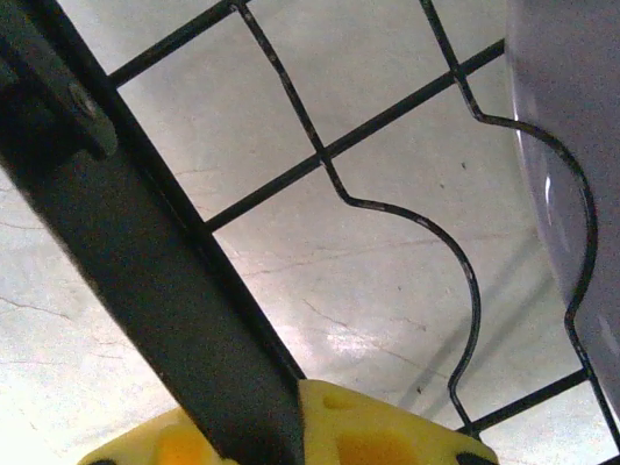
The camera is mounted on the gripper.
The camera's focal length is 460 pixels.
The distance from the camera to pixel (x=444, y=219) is 0.136m.
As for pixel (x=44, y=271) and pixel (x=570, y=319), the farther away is pixel (x=570, y=319).
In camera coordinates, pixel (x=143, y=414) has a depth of 0.144m.
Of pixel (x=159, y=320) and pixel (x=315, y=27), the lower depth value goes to pixel (x=159, y=320).
